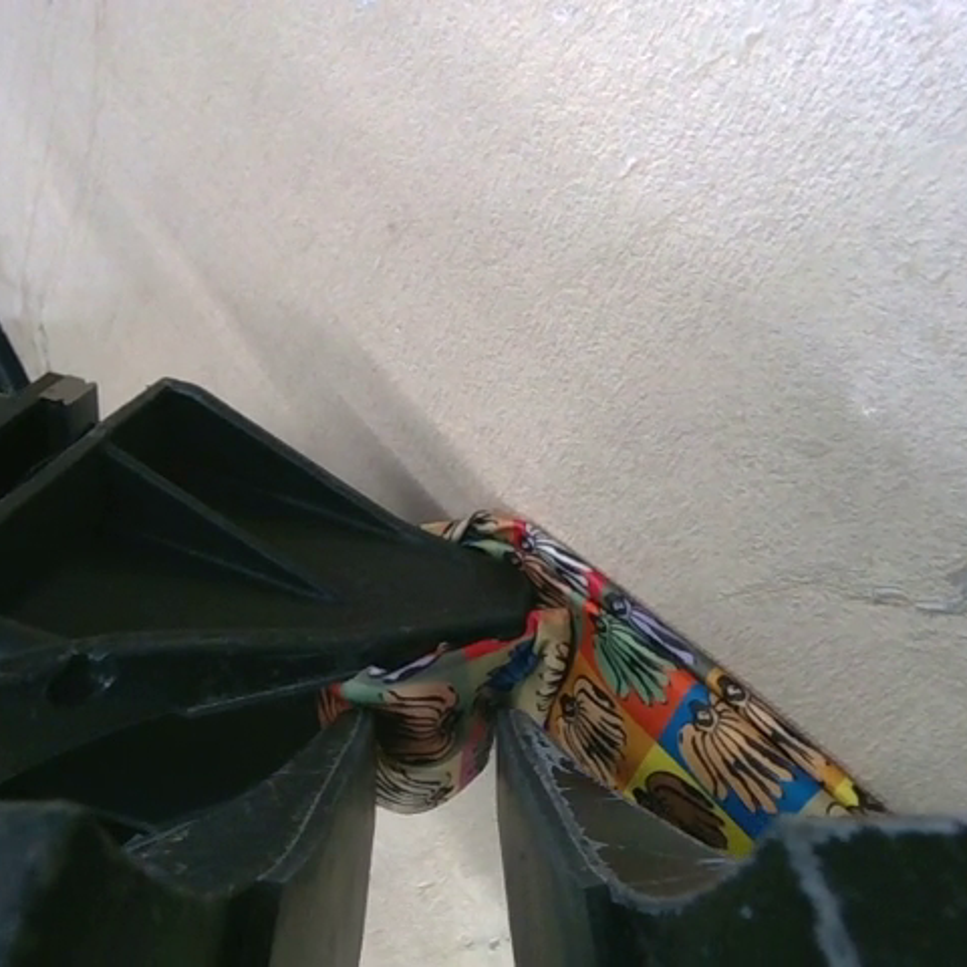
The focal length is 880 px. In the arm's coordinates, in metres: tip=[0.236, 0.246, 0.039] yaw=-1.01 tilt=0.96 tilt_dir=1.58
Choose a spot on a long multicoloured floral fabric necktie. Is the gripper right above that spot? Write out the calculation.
Long multicoloured floral fabric necktie: at (663, 726)
Going straight down, the gripper lands at: (564, 652)
Error right in the image ≈ 0.027 m
Error up in the image ≈ 0.000 m
Image right, in the arm's axes = (cos(yaw), sin(yaw)) = (cos(-1.01), sin(-1.01)) = (0.532, -0.847)
Image up, in the arm's axes = (-sin(yaw), cos(yaw)) = (0.847, 0.532)
Move = error right · image right + error up · image up = 0.027 · (0.532, -0.847) + 0.000 · (0.847, 0.532) = (0.014, -0.023) m
Target = tip + move = (0.236, 0.246) + (0.014, -0.023) = (0.250, 0.223) m
Length of the move = √(0.014² + (-0.023)²) = 0.027 m
Lined up (within 0.02 m)? 0.027 ≥ 0.02, so no
